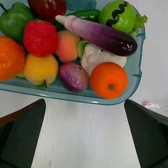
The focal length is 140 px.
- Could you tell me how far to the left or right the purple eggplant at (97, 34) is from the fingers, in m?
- 0.020 meters right
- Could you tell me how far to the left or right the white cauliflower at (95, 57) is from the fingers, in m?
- 0.019 meters right
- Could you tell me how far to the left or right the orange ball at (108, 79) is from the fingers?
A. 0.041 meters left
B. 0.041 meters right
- B
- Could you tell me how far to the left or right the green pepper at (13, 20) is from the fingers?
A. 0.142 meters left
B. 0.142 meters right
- A
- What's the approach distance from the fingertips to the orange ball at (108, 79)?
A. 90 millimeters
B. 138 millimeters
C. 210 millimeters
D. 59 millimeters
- A
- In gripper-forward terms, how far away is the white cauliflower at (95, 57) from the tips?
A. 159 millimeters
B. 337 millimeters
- A
